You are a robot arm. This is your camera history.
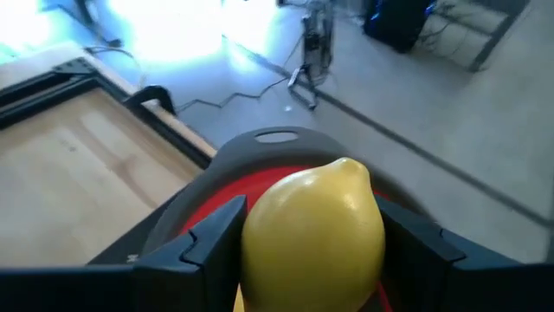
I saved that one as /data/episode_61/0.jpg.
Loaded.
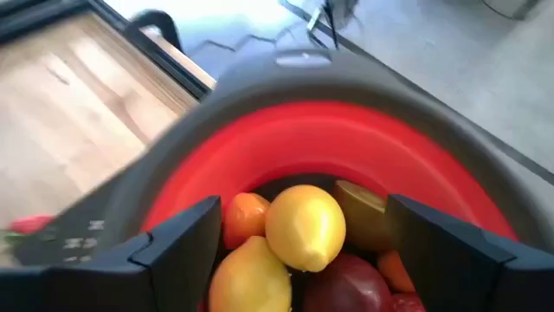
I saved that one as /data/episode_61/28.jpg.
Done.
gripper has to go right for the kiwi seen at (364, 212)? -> yes
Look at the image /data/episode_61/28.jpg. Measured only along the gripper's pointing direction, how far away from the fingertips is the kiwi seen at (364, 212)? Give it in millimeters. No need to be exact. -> Roughly 44 millimeters ahead of the tips.
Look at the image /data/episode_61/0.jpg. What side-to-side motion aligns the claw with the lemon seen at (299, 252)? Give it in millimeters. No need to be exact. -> 6 millimeters to the left, more or less.
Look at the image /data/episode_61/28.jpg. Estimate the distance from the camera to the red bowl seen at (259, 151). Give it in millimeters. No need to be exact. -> 169 millimeters.
